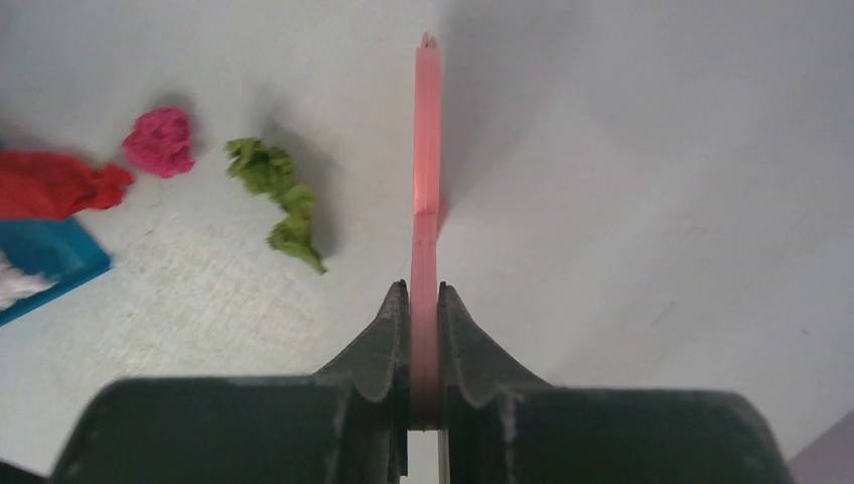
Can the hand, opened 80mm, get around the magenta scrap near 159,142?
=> yes
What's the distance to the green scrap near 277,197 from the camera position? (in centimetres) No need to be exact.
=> about 26cm
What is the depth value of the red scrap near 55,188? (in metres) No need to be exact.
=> about 0.24m
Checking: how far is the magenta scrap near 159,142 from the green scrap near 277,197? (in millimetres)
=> about 70mm
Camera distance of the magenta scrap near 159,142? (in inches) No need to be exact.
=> about 10in
